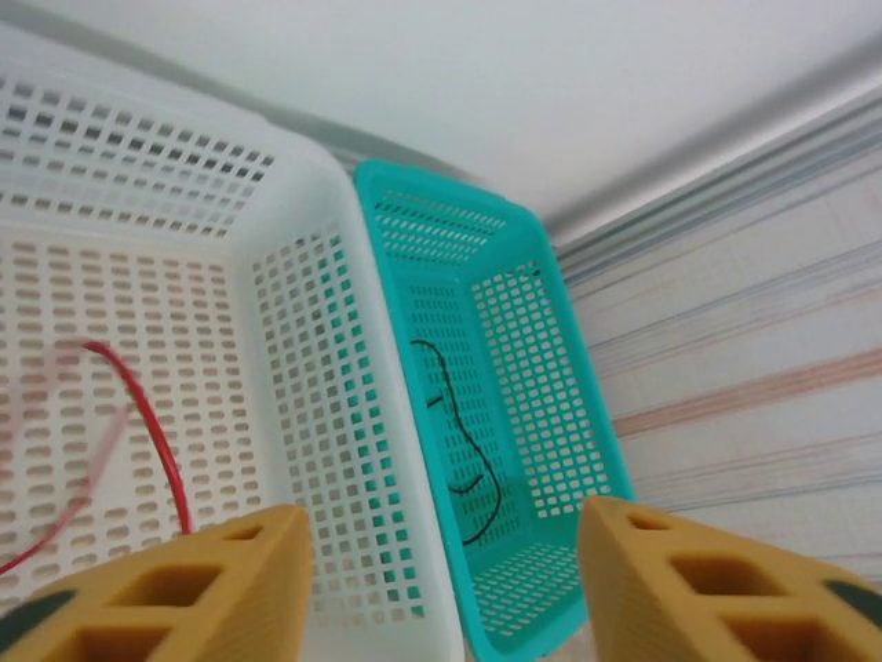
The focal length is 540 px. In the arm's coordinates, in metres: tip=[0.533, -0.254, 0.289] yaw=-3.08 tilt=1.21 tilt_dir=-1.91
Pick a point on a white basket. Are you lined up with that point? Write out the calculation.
White basket: pixel (324, 457)
Where the gripper would land if lowered straight down: (26, 614)
Gap right in the picture ≈ 0.119 m
Gap up in the picture ≈ 0.095 m
Picture right, in the arm's axes = (cos(yaw), sin(yaw)) = (cos(-3.08), sin(-3.08)) = (-0.998, -0.062)
Picture up, in the arm's axes = (-sin(yaw), cos(yaw)) = (0.062, -0.998)
Move = gap right · picture right + gap up · picture up = 0.119 · (-0.998, -0.062) + 0.095 · (0.062, -0.998) = (-0.113, -0.102) m
Target = tip + move = (0.533, -0.254) + (-0.113, -0.102) = (0.420, -0.356) m
Length of the move = √((-0.113)² + (-0.102)²) = 0.152 m
Lined up (within 0.02 m)? 0.152 ≥ 0.02, so no
